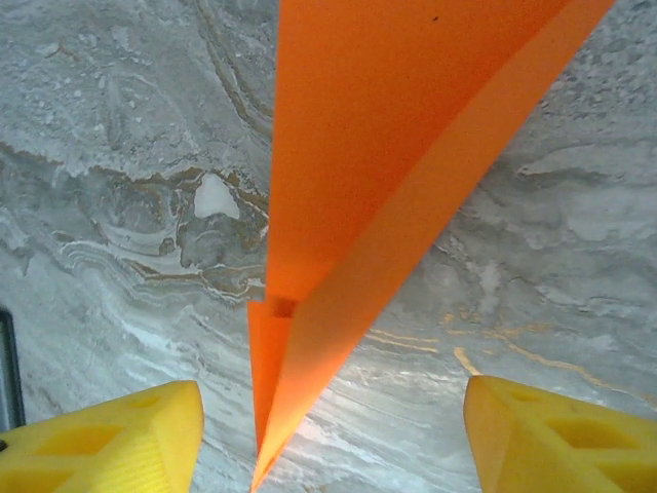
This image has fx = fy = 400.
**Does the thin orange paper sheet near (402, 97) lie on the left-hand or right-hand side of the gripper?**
right

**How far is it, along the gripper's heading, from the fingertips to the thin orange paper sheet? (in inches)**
2.5

